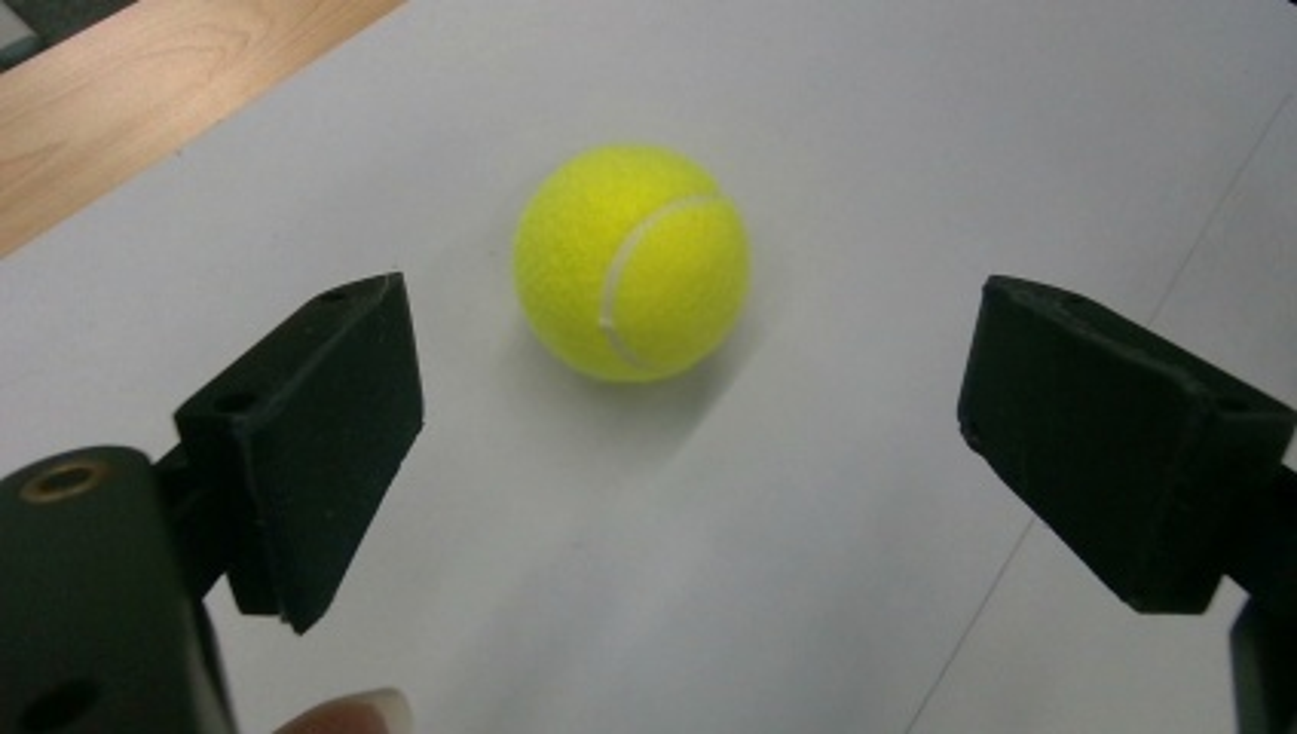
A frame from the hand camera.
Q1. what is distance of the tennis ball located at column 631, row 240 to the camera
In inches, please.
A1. Somewhere near 6.3 in.

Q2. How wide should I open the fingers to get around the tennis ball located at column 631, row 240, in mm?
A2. Something like 61 mm.

